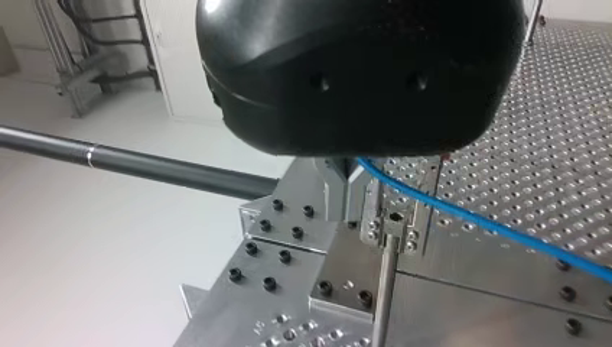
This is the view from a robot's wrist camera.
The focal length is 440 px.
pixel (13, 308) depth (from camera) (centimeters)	118
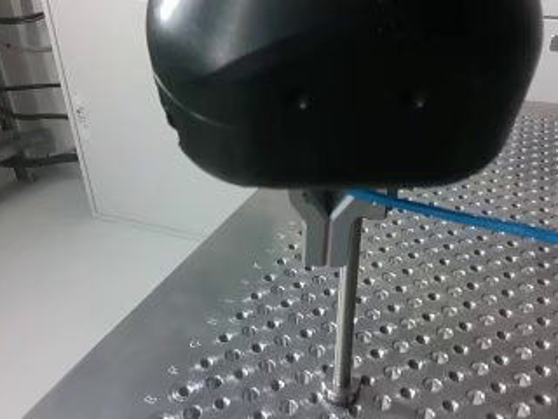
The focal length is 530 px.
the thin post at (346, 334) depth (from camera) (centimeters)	24
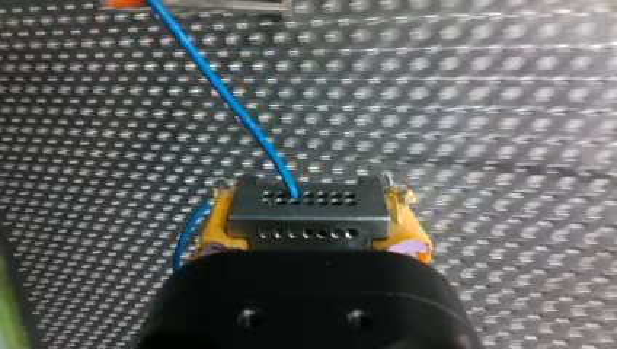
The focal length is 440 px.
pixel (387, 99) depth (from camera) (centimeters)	34
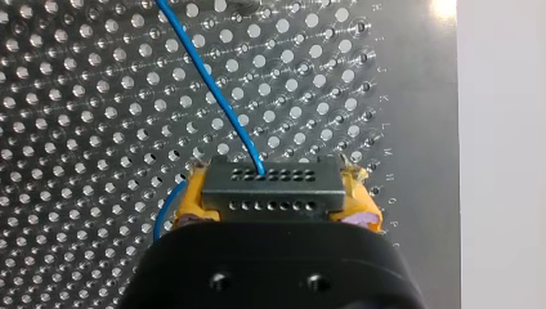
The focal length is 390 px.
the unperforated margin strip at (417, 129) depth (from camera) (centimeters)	31
